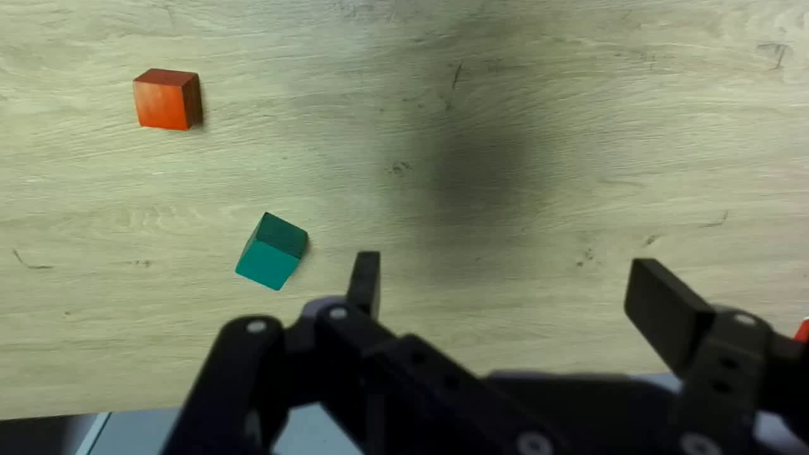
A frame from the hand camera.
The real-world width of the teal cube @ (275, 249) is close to 2.1 in.
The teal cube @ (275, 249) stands 1.8 in high.
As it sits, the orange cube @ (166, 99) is 1.2 in tall.
